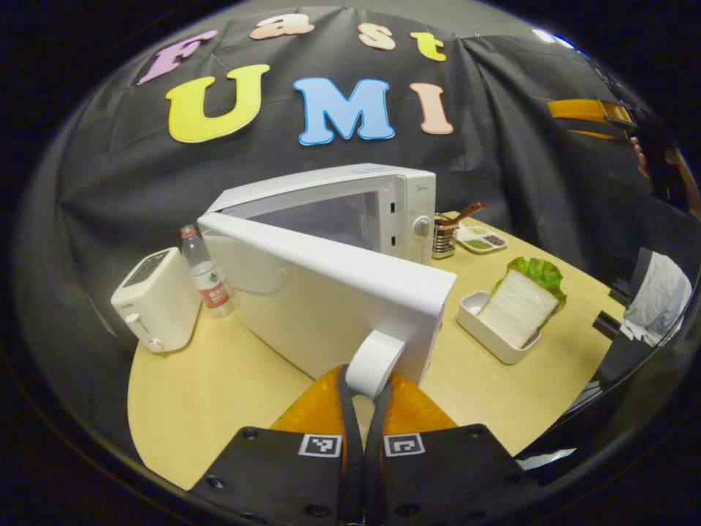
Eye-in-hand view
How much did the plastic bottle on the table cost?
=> Can't tell from the photo.
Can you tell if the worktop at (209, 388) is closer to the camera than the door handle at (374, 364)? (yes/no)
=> No
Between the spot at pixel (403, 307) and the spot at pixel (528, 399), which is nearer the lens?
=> spot at pixel (403, 307)
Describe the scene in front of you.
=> Your gripper is holding the handle of a white microwave's open door on a pale wooden table. A toaster and a plastic bottle stand on the left, while a sandwich with lettuce in a white container and a small divided dish are on the right. Behind them is a black cloth backdrop with colourful letters spelling 'Fast UMI'.
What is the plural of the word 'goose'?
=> Geese.
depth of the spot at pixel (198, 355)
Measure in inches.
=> 14.2
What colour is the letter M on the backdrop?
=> The letter M is blue.
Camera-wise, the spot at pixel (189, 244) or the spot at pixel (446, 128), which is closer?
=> spot at pixel (189, 244)
